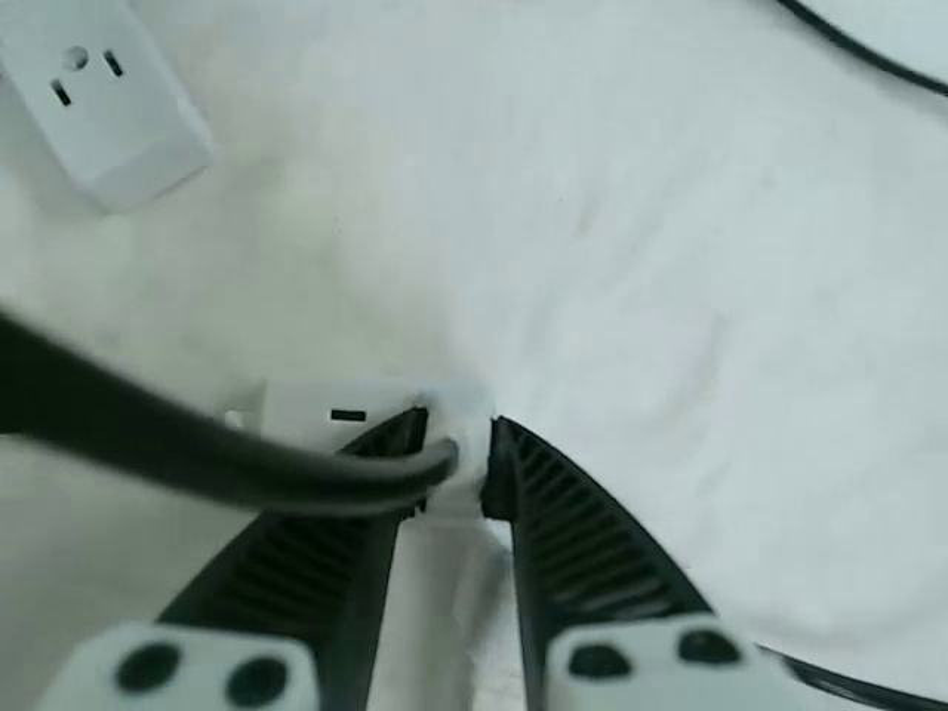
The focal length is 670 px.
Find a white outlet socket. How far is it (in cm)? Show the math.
Location: (104, 97)
Endpoints: (37, 125), (156, 50)
Span in pixels = sqrt((156 - 37)^2 + (125 - 50)^2) = 141 px
Real span: about 2.6 cm
Depth = focal length * real span / span in pixels = 670 * 2.6 / 141 = 12.4 cm
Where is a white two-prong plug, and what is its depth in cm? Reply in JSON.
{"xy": [329, 405], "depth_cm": 13.7}
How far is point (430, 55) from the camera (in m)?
0.148
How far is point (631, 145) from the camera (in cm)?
14.9
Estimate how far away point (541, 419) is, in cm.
14.0
